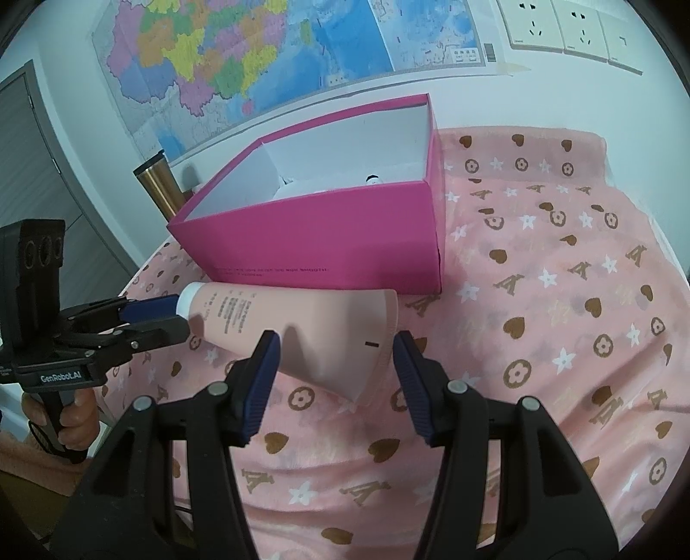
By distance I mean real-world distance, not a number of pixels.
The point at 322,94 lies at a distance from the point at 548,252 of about 376 mm.
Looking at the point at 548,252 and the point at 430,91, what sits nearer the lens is the point at 548,252.
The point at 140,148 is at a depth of 588 mm.
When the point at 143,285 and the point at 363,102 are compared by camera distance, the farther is the point at 143,285.
